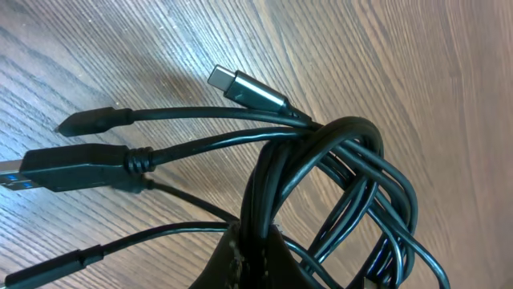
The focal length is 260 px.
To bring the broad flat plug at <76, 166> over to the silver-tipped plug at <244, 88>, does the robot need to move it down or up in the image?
up
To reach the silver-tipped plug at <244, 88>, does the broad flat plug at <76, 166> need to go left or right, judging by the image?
right
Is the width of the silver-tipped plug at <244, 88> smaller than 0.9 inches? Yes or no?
Yes
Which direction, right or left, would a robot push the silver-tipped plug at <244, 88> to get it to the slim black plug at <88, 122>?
left
